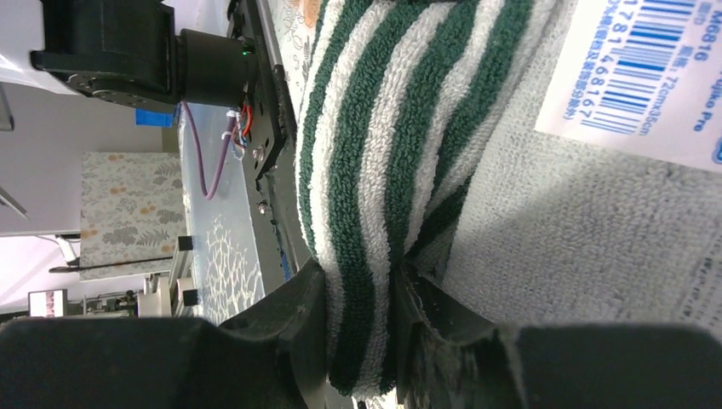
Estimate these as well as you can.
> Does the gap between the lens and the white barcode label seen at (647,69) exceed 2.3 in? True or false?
True.
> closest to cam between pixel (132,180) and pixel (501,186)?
Pixel (501,186).
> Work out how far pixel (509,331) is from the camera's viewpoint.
1.3 in.
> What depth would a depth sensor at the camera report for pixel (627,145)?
3.9 in.
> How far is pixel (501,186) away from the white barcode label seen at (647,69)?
2.0 in.
